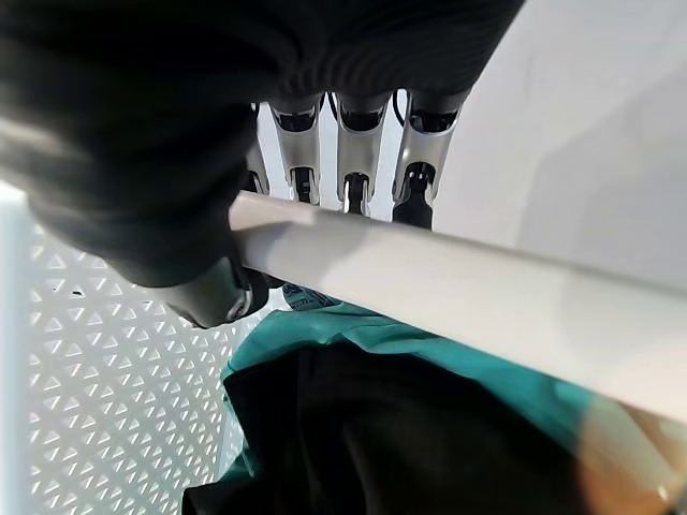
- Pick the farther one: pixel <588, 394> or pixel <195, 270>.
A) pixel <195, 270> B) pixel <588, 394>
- B
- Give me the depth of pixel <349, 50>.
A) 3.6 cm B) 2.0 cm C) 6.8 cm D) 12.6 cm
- C
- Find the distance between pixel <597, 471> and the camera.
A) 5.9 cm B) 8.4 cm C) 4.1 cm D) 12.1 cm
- D
